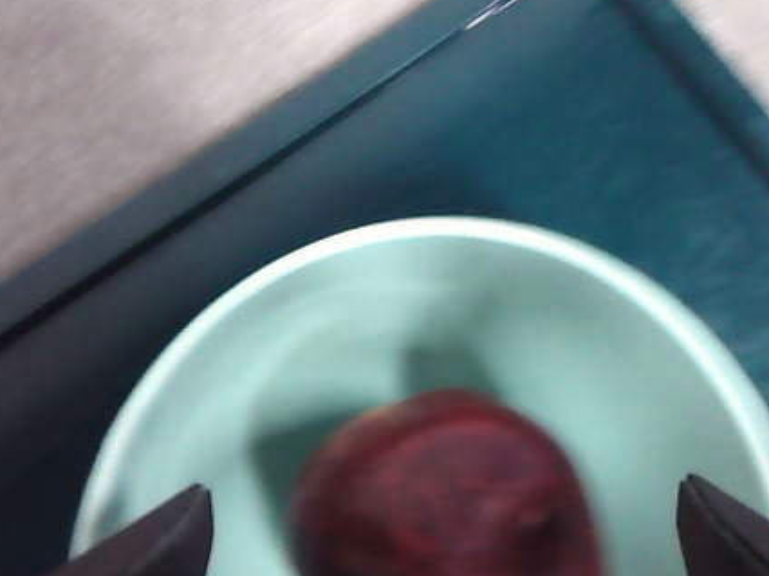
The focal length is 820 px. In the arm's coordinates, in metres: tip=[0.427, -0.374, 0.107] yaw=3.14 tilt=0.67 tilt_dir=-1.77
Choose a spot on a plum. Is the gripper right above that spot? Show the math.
Plum: pixel (444, 540)
Where the gripper would land: (434, 511)
Offset right in the picture ≈ 0.002 m
Offset up in the picture ≈ -0.005 m
Picture right, in the arm's axes = (cos(yaw), sin(yaw)) = (cos(3.14), sin(3.14)) = (-1.000, 0.002)
Picture up, in the arm's axes = (-sin(yaw), cos(yaw)) = (-0.002, -1.000)
Move = offset right · picture right + offset up · picture up = 0.002 · (-1.000, 0.002) + (-0.005) · (-0.002, -1.000) = (-0.002, 0.005) m
New position = tip + move = (0.427, -0.374) + (-0.002, 0.005) = (0.425, -0.369) m
Distance to move = √((-0.002)² + 0.005²) = 0.005 m
Lined up (within 0.02 m)? 0.005 < 0.02, so yes
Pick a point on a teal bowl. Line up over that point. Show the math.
Teal bowl: pixel (396, 309)
Where the gripper would land: (434, 511)
Offset right in the picture ≈ -0.005 m
Offset up in the picture ≈ 0.043 m
Picture right, in the arm's axes = (cos(yaw), sin(yaw)) = (cos(3.14), sin(3.14)) = (-1.000, 0.002)
Picture up, in the arm's axes = (-sin(yaw), cos(yaw)) = (-0.002, -1.000)
Move = offset right · picture right + offset up · picture up = -0.005 · (-1.000, 0.002) + 0.043 · (-0.002, -1.000) = (0.005, -0.043) m
New position = tip + move = (0.427, -0.374) + (0.005, -0.043) = (0.432, -0.417) m
Distance to move = √(0.005² + (-0.043)²) = 0.043 m
Lined up already (within 0.02 m)? 0.043 ≥ 0.02, so no
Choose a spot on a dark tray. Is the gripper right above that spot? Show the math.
Dark tray: pixel (549, 96)
Where the gripper would land: (434, 511)
Offset right in the picture ≈ 0.037 m
Offset up in the picture ≈ 0.109 m
Picture right, in the arm's axes = (cos(yaw), sin(yaw)) = (cos(3.14), sin(3.14)) = (-1.000, 0.002)
Picture up, in the arm's axes = (-sin(yaw), cos(yaw)) = (-0.002, -1.000)
Move = offset right · picture right + offset up · picture up = 0.037 · (-1.000, 0.002) + 0.109 · (-0.002, -1.000) = (-0.037, -0.109) m
New position = tip + move = (0.427, -0.374) + (-0.037, -0.109) = (0.390, -0.483) m
Distance to move = √((-0.037)² + (-0.109)²) = 0.115 m
Lined up (within 0.02 m)? 0.115 ≥ 0.02, so no
